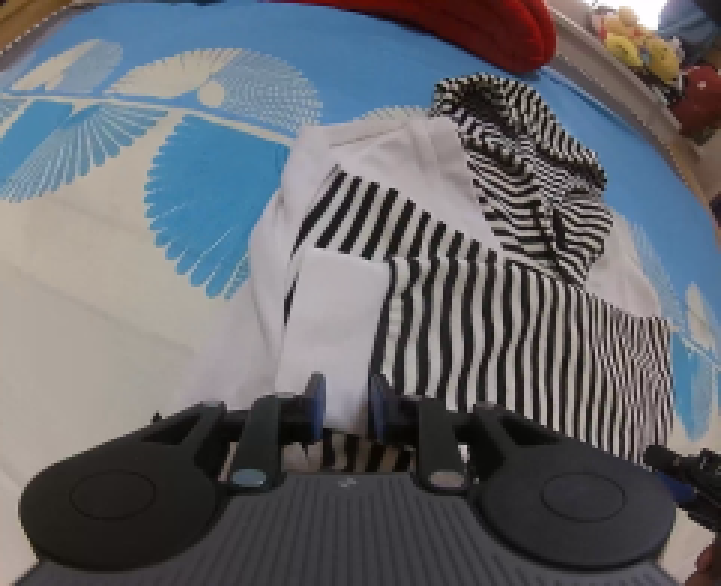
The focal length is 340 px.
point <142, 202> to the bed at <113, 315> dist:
0.087 metres.
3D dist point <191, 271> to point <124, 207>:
0.083 metres.
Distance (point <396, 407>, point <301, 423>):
0.031 metres.
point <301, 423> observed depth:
0.095 metres.
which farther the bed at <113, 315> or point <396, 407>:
The bed at <113, 315>.
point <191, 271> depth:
0.186 metres.
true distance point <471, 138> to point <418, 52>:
0.226 metres.
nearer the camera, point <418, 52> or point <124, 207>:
Point <124, 207>.
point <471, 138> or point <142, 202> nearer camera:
Point <142, 202>.
